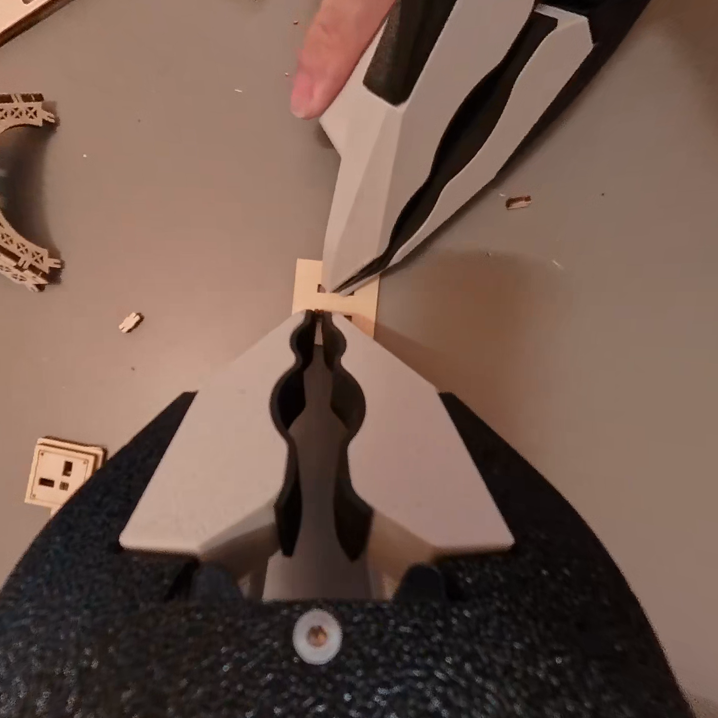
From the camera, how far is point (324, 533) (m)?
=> The depth is 0.156 metres.
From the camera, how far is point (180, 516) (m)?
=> The depth is 0.065 metres.
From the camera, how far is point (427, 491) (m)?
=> The depth is 0.075 metres.
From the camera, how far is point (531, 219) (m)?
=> The depth is 0.164 metres.
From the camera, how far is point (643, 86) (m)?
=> The depth is 0.167 metres.
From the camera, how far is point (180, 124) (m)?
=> The depth is 0.149 metres.
